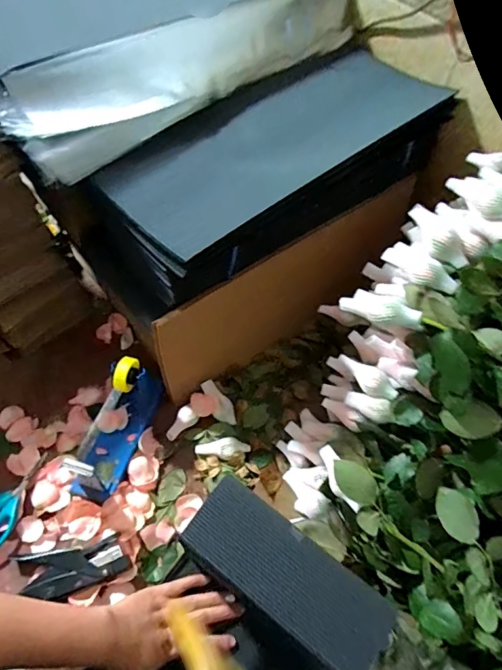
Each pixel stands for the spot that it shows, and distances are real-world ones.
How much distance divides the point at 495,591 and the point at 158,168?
2.046 ft

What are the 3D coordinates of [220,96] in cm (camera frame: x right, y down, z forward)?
(-4.4, -34.5, 65.8)

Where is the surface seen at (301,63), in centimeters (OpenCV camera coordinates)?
(8.4, -45.3, 76.0)

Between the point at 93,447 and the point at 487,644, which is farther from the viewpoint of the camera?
the point at 93,447

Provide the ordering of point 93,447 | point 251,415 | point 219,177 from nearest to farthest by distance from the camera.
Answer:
1. point 219,177
2. point 93,447
3. point 251,415

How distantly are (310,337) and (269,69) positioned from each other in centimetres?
45.5

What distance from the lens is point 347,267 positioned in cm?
82.9

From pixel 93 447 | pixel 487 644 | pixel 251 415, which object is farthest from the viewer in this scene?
pixel 251 415

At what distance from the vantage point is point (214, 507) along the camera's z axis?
0.49 metres

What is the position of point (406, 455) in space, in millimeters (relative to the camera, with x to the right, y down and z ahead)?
(189, 147, 551)

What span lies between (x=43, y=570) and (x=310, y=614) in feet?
1.21

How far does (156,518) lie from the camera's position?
64.6 centimetres

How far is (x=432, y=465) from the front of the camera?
0.54 meters

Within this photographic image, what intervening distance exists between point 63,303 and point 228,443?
1.239 ft

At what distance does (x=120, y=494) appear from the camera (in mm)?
650

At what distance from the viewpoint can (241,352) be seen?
828mm

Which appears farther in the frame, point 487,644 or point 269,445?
point 269,445

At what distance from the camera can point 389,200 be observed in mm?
799

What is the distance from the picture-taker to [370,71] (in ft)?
2.52

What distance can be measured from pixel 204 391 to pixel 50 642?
394 millimetres

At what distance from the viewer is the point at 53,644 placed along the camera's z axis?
1.423 feet

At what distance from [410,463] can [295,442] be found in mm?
169

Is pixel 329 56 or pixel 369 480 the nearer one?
pixel 369 480
